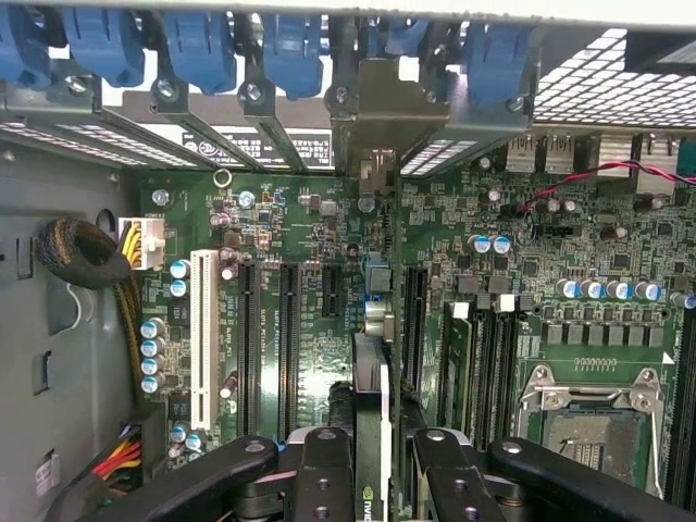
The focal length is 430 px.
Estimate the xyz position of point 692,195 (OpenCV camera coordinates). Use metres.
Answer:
(0.172, -0.035, 0.211)

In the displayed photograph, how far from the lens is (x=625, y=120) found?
6.49 inches

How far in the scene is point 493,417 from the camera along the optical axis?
218mm

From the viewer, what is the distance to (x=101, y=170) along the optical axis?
0.185 meters

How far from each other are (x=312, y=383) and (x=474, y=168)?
0.133m

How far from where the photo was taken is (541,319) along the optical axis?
0.216 meters

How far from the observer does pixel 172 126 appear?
0.123m

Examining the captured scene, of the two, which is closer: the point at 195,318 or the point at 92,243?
the point at 92,243

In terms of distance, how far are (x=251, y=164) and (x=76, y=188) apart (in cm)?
7.0

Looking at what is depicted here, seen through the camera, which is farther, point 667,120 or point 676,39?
point 667,120

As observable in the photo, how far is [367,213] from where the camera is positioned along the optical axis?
0.210 m

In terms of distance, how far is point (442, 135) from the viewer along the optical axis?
0.361 feet

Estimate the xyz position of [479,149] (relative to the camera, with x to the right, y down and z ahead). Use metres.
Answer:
(0.040, -0.035, 0.128)

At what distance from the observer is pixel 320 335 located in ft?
0.704

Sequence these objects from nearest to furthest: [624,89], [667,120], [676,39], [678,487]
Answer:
[676,39]
[624,89]
[667,120]
[678,487]

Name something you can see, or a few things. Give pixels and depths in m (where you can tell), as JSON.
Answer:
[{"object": "gpu", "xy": [371, 392]}, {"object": "CPU socket", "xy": [593, 419], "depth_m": 0.219}, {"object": "blue retainer clips", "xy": [291, 48], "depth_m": 0.084}]

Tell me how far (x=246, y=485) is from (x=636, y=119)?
0.596 feet

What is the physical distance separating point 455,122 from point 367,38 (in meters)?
0.028
